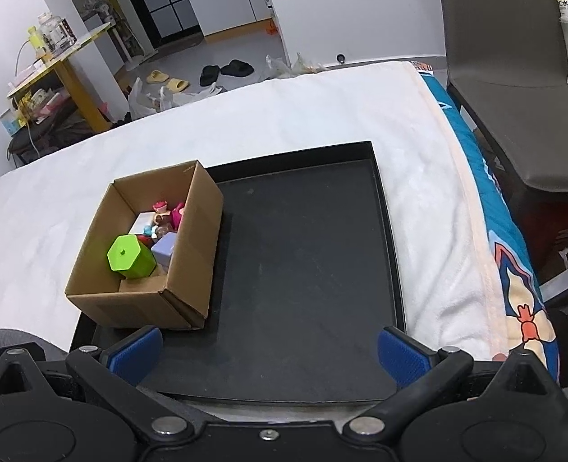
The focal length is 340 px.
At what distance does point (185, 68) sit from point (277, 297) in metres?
2.316

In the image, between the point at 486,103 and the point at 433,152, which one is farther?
the point at 486,103

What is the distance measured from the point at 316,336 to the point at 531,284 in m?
0.258

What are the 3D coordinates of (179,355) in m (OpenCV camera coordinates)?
(-0.121, 0.144, 0.358)

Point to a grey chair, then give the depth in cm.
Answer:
[507,85], 59.7 cm

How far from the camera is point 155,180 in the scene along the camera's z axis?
0.441 m

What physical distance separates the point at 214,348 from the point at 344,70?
635 mm

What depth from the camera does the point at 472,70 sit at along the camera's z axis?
0.639 meters

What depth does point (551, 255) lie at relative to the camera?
1.868 feet

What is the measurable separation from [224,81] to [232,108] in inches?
51.66

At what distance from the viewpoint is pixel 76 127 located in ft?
4.768

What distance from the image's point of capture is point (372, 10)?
128.4 centimetres

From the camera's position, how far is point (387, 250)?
0.381m

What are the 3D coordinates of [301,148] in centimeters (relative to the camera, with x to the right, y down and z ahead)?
(2.9, -13.7, 54.7)

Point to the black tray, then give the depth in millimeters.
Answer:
(304, 265), 396 millimeters

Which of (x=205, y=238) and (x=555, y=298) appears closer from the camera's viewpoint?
(x=205, y=238)

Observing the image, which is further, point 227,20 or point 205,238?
point 227,20

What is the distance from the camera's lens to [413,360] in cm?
9.8

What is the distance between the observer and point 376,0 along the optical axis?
1.243 metres
